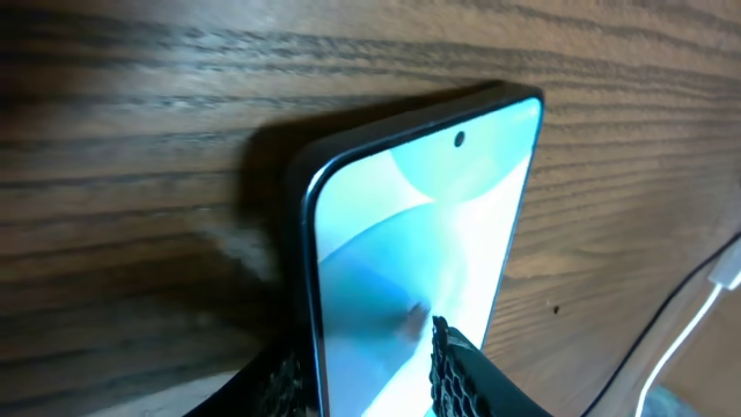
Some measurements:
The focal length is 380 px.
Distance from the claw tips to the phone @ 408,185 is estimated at 44mm.
